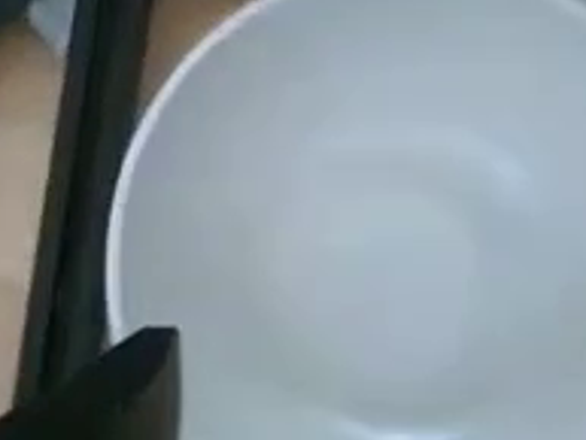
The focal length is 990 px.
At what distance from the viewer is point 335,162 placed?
0.252m

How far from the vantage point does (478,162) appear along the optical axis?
0.860 ft

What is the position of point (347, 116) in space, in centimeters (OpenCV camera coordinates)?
(1.3, -2.6, 24.6)

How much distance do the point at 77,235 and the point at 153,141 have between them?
70 mm

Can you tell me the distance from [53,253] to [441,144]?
0.111 m

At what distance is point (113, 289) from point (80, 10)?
10.6cm

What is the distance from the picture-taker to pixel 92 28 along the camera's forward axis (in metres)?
0.282

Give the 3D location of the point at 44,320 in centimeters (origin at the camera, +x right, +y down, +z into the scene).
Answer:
(-6.9, 2.8, 27.1)

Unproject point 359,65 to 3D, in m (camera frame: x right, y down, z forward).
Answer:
(0.016, -0.037, 0.237)

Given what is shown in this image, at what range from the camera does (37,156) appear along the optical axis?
11.38 inches

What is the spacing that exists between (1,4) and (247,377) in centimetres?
12.9

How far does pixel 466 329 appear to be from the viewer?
0.909 ft

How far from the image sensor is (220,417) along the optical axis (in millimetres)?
224

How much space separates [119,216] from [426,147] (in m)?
0.087

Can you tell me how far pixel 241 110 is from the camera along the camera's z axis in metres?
0.231

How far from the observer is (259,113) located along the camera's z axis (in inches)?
9.21

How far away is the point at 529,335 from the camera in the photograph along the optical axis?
270mm
